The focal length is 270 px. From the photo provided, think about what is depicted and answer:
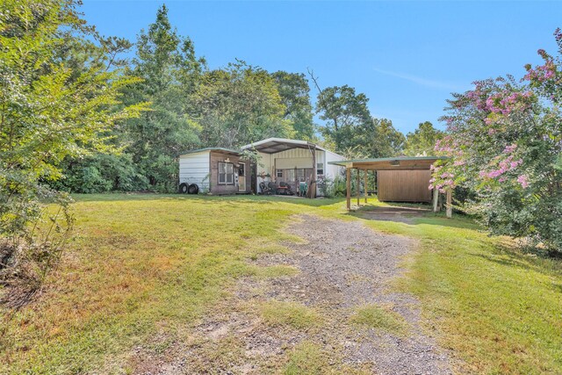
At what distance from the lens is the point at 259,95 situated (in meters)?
18.9

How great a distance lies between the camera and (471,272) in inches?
152

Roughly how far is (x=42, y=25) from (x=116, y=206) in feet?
16.9

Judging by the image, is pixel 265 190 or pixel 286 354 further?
pixel 265 190

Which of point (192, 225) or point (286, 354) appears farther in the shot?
point (192, 225)

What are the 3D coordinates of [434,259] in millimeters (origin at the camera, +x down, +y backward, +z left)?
(1187, -4434, -2527)

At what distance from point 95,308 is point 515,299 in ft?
14.6

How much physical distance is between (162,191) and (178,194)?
2.44 metres

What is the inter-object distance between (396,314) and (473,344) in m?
0.64

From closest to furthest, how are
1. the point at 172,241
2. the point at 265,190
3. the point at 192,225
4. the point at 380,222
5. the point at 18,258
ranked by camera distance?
1. the point at 18,258
2. the point at 172,241
3. the point at 192,225
4. the point at 380,222
5. the point at 265,190

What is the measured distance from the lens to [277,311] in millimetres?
2658

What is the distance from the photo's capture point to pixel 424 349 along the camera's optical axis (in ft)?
6.99

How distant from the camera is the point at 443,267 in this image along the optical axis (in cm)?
404

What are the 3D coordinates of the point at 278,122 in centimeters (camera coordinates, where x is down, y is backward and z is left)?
(-550, -2277, 19)

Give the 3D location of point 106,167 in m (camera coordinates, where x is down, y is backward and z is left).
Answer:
(-0.97, -12.93, 8.38)

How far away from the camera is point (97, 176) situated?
11.9 metres

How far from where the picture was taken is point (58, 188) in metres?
11.5

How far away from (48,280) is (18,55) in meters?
2.15

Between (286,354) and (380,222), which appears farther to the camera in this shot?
(380,222)

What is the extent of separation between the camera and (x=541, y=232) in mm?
5043

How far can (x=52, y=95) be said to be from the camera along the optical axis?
2451 mm

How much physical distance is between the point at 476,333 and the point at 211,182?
1262 centimetres

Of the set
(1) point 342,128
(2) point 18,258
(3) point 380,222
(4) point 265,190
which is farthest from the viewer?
(1) point 342,128
